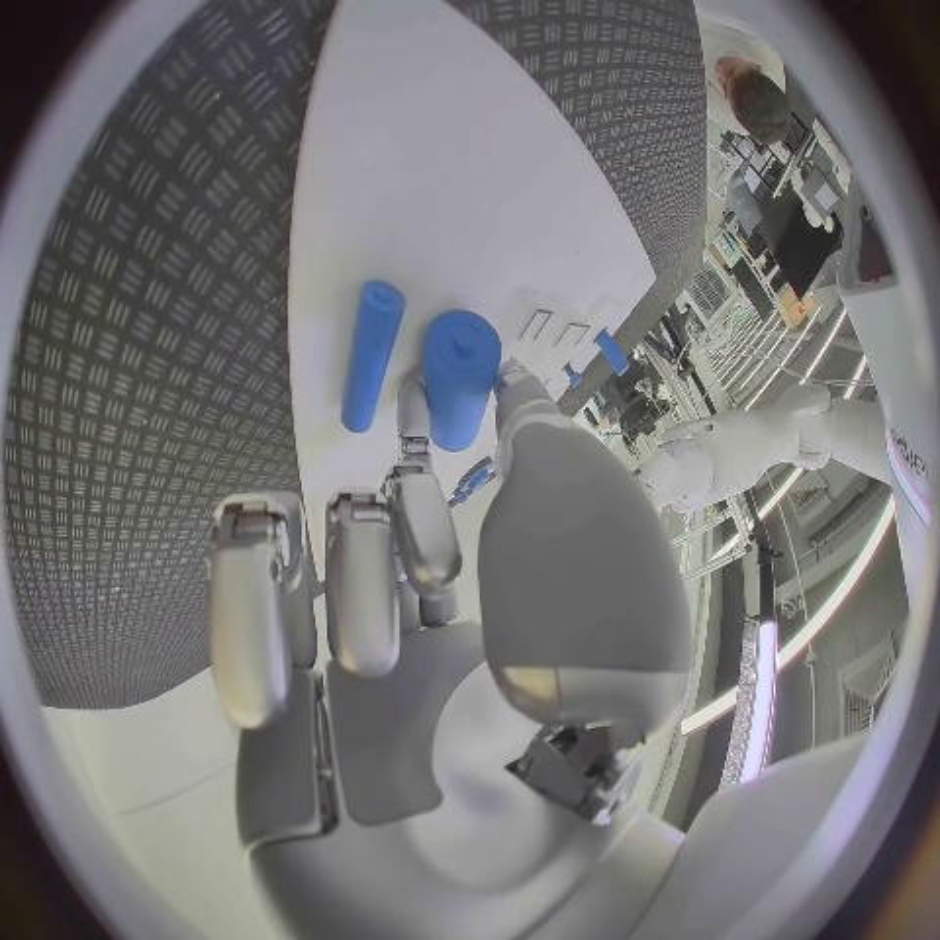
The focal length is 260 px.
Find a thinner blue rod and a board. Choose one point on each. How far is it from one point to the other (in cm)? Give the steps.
Thinner blue rod: at (375, 353), depth: about 7.9 cm
Board: at (453, 177), depth: about 6.2 cm
Gap in the image plane: about 4.9 cm
Depth gap = 7.9 - 6.2 = 1.7 cm
Straight-line distance = sqrt(gap in the image plane^2 + depth gap^2) = sqrt(4.9^2 + 1.7^2) = 5.2 cm
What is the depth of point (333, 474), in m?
0.15
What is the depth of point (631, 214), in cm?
12.7
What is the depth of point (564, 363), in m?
0.25
